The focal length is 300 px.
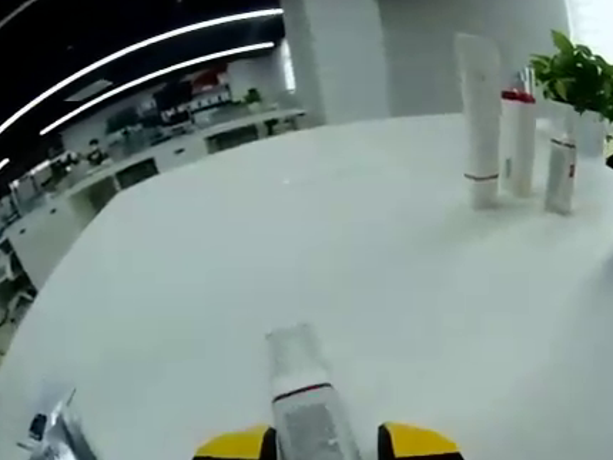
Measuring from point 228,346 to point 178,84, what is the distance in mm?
5438

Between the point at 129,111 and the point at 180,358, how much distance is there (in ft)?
18.332

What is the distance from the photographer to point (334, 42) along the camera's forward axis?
7.964 ft

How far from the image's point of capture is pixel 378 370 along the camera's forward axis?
142mm

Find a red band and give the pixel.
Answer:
(305, 390)

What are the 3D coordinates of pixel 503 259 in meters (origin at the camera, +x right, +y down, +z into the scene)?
(0.157, 0.017, 0.205)

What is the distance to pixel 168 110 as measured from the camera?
454.9 cm

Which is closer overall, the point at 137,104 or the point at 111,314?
the point at 111,314

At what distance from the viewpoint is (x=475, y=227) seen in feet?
0.845

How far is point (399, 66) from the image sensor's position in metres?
3.331

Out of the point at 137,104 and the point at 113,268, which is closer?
the point at 113,268

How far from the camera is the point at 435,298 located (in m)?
0.183

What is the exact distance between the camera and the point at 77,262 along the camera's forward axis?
372mm

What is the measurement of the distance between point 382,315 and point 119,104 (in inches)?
225.37

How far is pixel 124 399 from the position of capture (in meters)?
0.143

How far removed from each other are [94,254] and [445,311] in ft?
1.534

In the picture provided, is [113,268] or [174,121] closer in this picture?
[113,268]

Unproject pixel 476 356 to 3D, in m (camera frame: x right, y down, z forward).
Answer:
(0.093, 0.065, 0.135)
